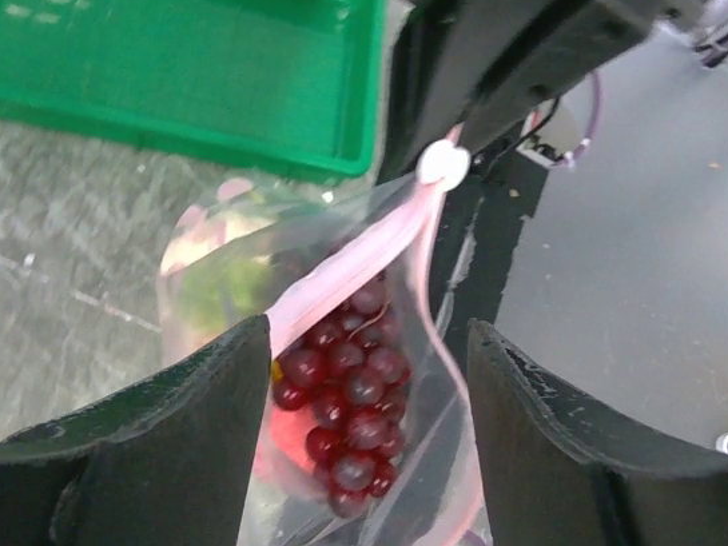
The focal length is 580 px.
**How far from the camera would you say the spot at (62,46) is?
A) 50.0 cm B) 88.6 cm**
A

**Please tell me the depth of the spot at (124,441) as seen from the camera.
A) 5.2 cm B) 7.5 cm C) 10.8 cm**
B

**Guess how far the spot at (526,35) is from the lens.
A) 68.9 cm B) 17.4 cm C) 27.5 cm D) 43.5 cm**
B

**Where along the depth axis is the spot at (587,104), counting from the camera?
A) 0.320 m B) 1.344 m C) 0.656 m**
C

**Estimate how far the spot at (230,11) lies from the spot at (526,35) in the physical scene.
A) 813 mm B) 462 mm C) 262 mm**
B

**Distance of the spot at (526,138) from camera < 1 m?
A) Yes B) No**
A

